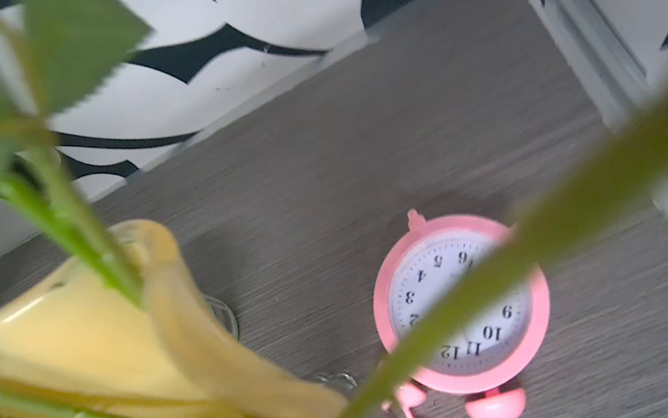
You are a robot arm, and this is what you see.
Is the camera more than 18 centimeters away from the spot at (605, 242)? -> yep
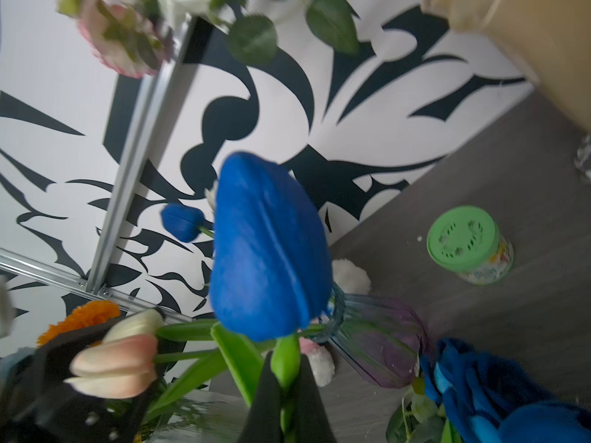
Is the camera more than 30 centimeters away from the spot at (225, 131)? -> yep
